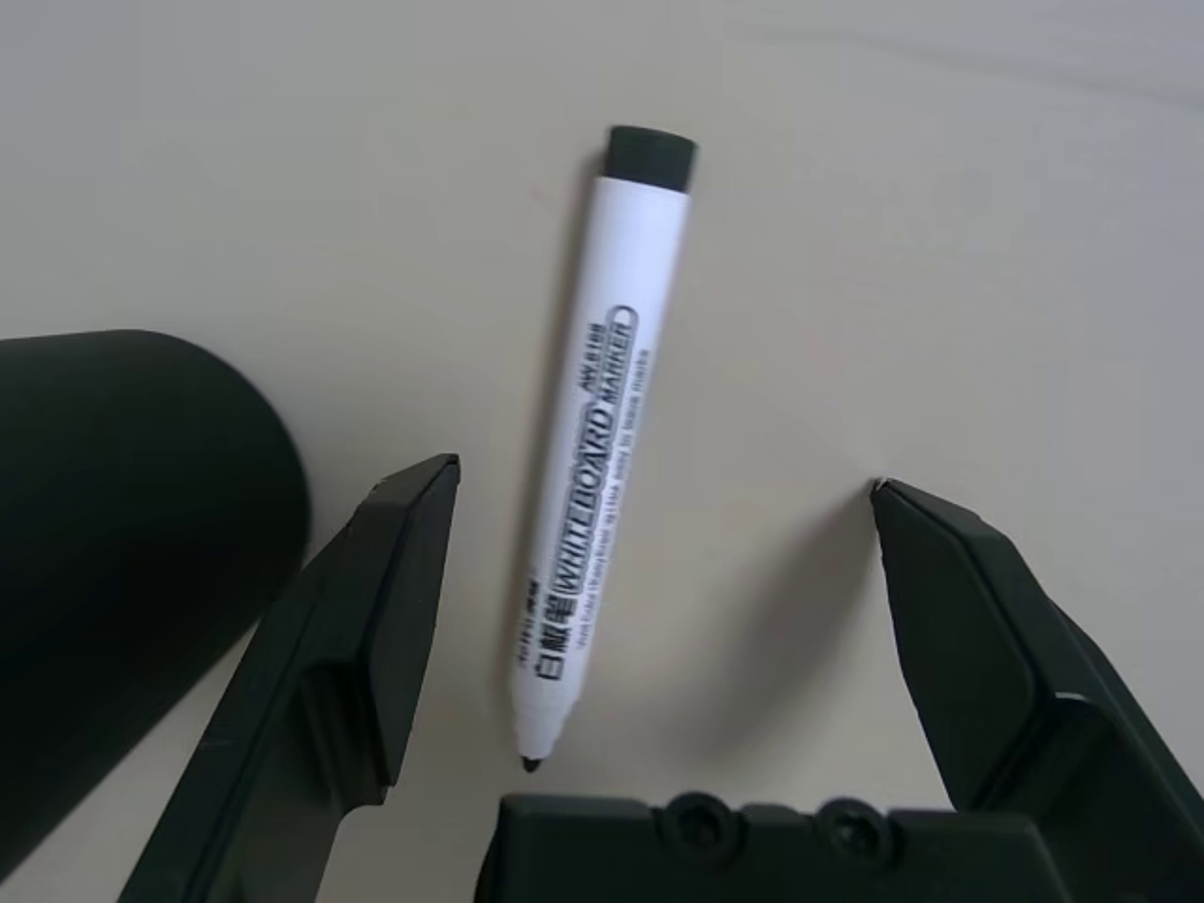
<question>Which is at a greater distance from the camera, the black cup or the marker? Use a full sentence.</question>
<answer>In this photo, of the black cup and the marker, the more distant one is the marker.</answer>
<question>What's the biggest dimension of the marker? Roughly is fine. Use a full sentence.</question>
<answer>Tip to tip, the marker measures about 0.12 m.</answer>
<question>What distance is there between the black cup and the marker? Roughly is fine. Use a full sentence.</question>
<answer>Going straight from the black cup to the marker covers 0.07 m.</answer>
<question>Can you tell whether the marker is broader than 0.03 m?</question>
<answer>No</answer>
